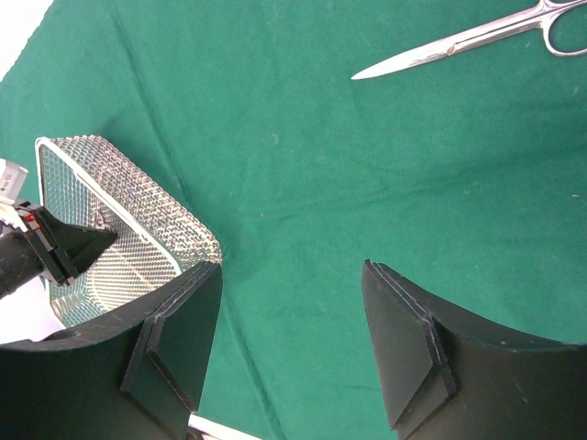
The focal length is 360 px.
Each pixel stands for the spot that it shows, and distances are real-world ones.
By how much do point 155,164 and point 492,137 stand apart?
330 mm

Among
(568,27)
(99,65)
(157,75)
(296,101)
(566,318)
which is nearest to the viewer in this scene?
(568,27)

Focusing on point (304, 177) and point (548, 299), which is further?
point (304, 177)

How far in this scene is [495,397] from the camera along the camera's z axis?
5.5cm

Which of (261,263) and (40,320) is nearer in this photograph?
(261,263)

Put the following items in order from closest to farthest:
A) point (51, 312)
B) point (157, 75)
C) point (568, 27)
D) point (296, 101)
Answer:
1. point (568, 27)
2. point (296, 101)
3. point (157, 75)
4. point (51, 312)

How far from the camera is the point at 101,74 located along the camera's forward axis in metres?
0.402

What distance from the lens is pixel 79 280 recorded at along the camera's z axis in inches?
23.33

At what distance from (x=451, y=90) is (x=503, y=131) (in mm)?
39

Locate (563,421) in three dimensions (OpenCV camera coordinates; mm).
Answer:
(34, 25, 45)

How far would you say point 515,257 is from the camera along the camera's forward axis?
0.230m

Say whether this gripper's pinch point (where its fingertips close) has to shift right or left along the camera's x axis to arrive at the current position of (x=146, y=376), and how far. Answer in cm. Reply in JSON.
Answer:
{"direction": "left", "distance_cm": 2.8}

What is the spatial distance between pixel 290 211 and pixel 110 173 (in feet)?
0.668

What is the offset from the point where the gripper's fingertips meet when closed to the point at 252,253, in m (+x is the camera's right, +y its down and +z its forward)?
(-0.036, 0.016, 0.216)

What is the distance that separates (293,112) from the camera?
0.932ft

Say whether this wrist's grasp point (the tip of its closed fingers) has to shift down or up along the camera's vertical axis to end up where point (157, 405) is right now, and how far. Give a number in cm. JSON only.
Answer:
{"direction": "down", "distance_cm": 2.4}

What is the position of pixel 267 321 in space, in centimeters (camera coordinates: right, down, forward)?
(-2.6, 11.1, 39.0)

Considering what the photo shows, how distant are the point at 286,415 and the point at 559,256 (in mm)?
347

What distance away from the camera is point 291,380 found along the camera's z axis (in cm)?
40.3

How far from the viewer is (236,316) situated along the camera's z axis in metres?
0.418

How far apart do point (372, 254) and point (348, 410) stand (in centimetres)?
18.5

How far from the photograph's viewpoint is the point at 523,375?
47mm

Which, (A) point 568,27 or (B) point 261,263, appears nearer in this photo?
(A) point 568,27

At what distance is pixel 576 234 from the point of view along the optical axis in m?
0.208

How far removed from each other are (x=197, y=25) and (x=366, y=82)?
16.1cm

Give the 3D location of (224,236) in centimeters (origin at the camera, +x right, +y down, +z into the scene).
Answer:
(-7.1, 1.8, 38.0)

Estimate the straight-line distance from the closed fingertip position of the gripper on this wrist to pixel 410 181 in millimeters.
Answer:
141
